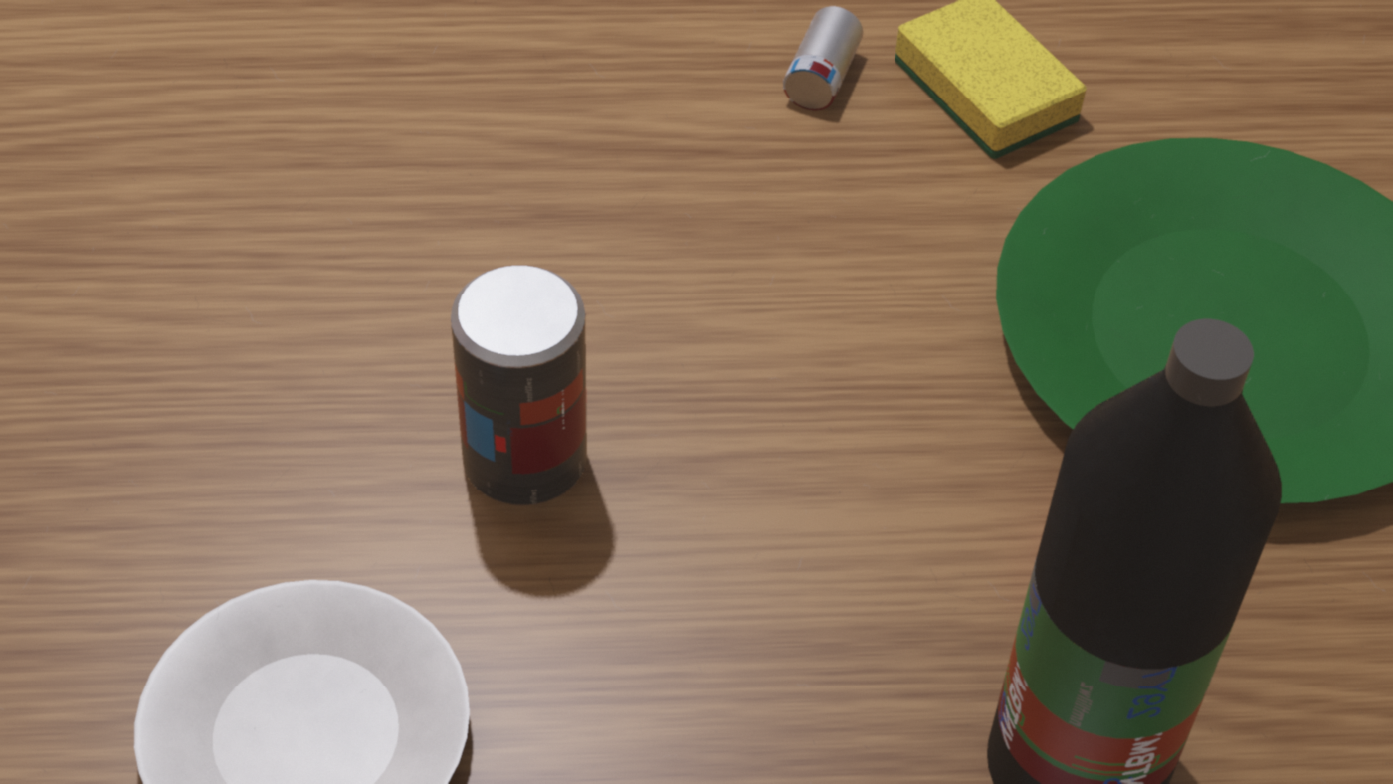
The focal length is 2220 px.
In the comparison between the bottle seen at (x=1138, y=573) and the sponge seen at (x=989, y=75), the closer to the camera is the bottle.
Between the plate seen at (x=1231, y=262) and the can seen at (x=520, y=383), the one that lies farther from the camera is the plate.
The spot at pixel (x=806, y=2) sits 1.4 m from the camera.
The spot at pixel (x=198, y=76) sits 1.4 m from the camera.
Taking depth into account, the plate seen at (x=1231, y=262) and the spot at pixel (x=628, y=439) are 0.4 m apart.
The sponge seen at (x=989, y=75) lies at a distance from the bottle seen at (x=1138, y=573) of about 0.5 m.
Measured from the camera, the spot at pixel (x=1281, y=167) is 1.3 m away.
